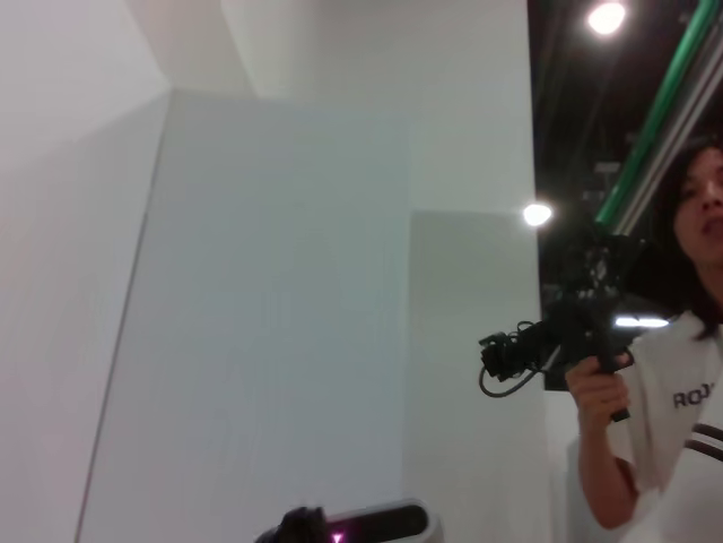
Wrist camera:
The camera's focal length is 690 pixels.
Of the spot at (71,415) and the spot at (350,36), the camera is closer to the spot at (71,415).
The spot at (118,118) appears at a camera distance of 0.91 m.
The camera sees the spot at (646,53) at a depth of 3.81 m.
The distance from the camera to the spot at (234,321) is 0.95 m.
